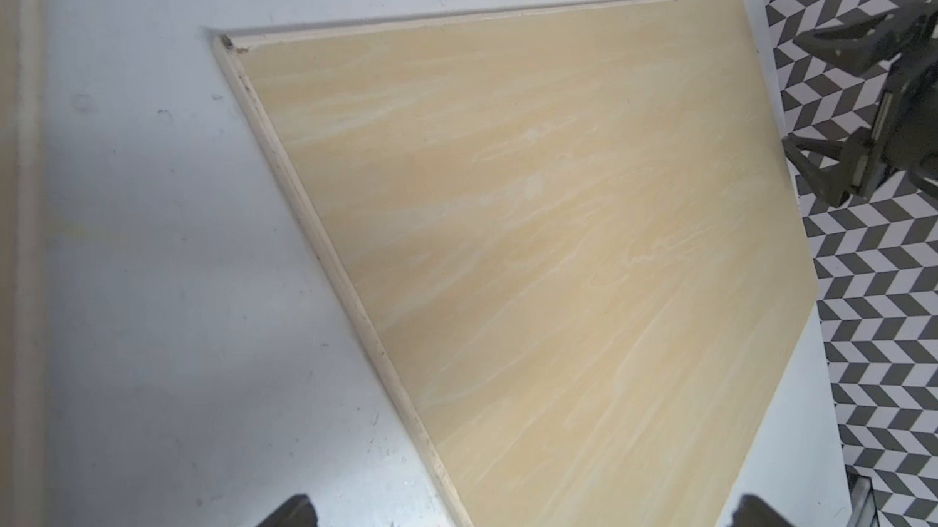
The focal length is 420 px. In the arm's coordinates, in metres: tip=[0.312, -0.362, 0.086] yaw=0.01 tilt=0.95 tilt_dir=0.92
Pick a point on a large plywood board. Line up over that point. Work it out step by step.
Large plywood board: at (532, 173)
Going straight down, the gripper lands at: (370, 454)
Error right in the image ~ 0.074 m
Error up in the image ~ 0.114 m
Image right, in the arm's axes = (cos(yaw), sin(yaw)) = (cos(0.01), sin(0.01)) = (1.000, 0.010)
Image up, in the arm's axes = (-sin(yaw), cos(yaw)) = (-0.010, 1.000)
Move = error right * image right + error up * image up = 0.074 * (1.000, 0.010) + 0.114 * (-0.010, 1.000) = (0.073, 0.115) m
Goal = tip + move = (0.312, -0.362) + (0.073, 0.115) = (0.385, -0.247) m
Distance to move = sqrt(0.073**2 + 0.115**2) = 0.136 m
Lined up before moving (within 0.02 m)? 0.136 >= 0.02, so no
